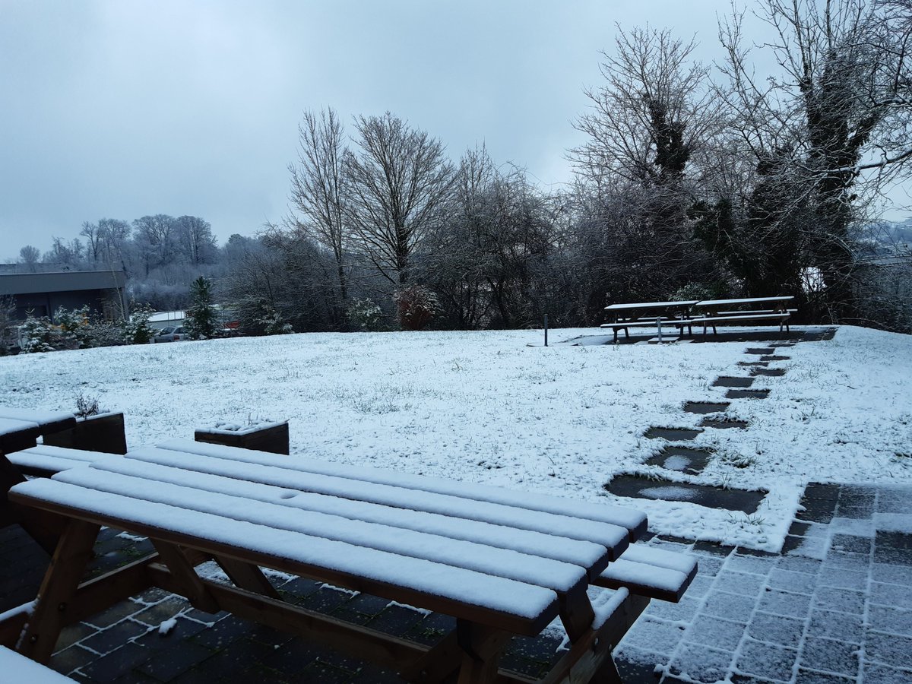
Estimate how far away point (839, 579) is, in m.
2.541
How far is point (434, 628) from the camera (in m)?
2.320
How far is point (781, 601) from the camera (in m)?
2.377
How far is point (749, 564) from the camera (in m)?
2.742
